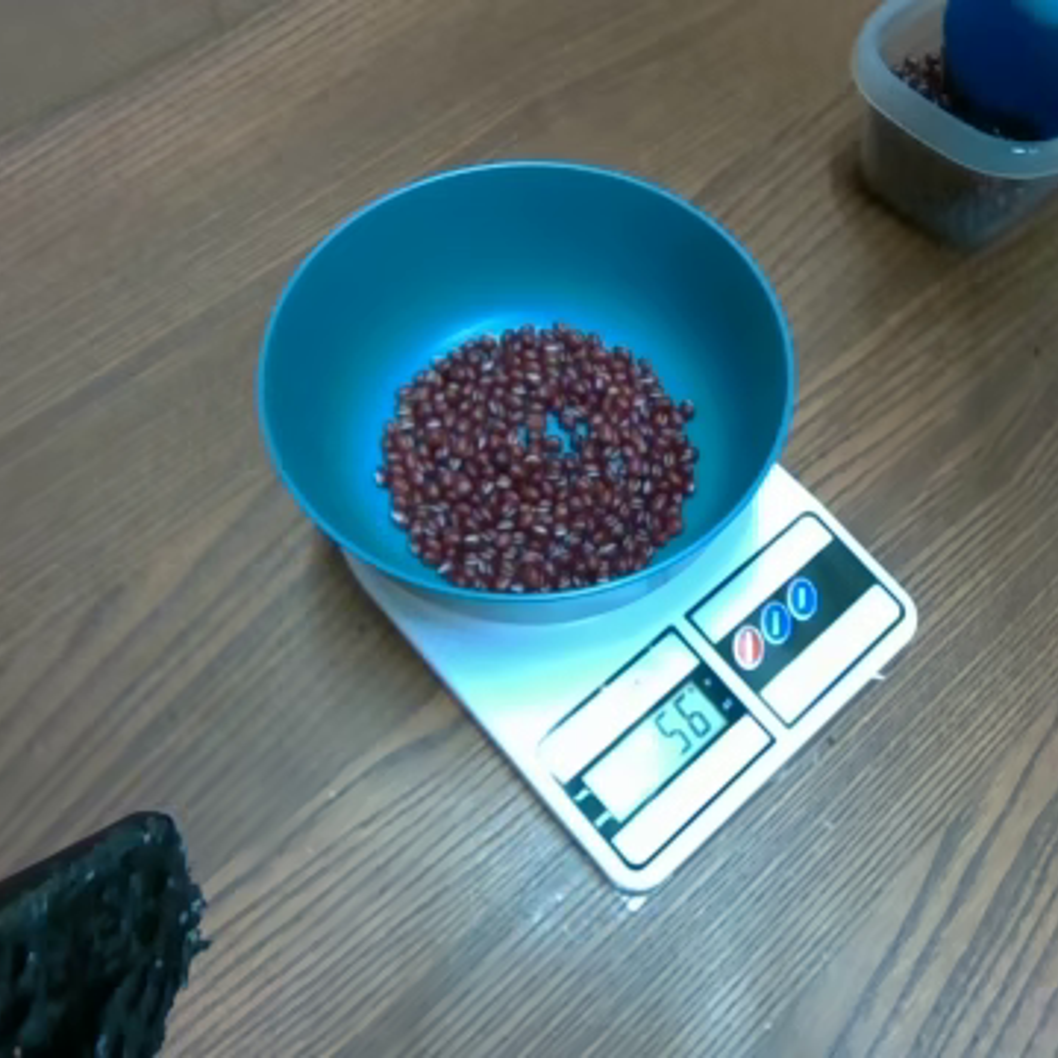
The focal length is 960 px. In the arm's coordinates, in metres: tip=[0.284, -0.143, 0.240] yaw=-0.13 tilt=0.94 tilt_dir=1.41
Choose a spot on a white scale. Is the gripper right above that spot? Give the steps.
White scale: pixel (648, 703)
Going straight down, the gripper lands at: (619, 985)
Gap right in the picture ≈ 0.007 m
Gap up in the picture ≈ 0.090 m
Picture right, in the arm's axes = (cos(yaw), sin(yaw)) = (cos(-0.13), sin(-0.13)) = (0.992, -0.130)
Picture up, in the arm's axes = (-sin(yaw), cos(yaw)) = (0.130, 0.992)
Move = gap right * picture right + gap up * picture up = 0.007 * (0.992, -0.130) + 0.090 * (0.130, 0.992) = (0.019, 0.088) m
New position = tip + move = (0.284, -0.143) + (0.019, 0.088) = (0.303, -0.055) m
Length of the move = sqrt(0.019^2 + 0.088^2) = 0.090 m
Lined up (within 0.02 m)? 0.090 >= 0.02, so no
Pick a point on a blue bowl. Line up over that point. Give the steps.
Blue bowl: pixel (512, 245)
Going straight down, the gripper lands at: (619, 985)
Gap right in the picture ≈ -0.049 m
Gap up in the picture ≈ 0.248 m
Picture right, in the arm's axes = (cos(yaw), sin(yaw)) = (cos(-0.13), sin(-0.13)) = (0.992, -0.130)
Picture up, in the arm's axes = (-sin(yaw), cos(yaw)) = (0.130, 0.992)
Move = gap right * picture right + gap up * picture up = -0.049 * (0.992, -0.130) + 0.248 * (0.130, 0.992) = (-0.016, 0.252) m
New position = tip + move = (0.284, -0.143) + (-0.016, 0.252) = (0.268, 0.109) m
Length of the move = sqrt((-0.016)^2 + 0.252^2) = 0.253 m
Lined up to begin with (within 0.02 m)? 0.253 >= 0.02, so no
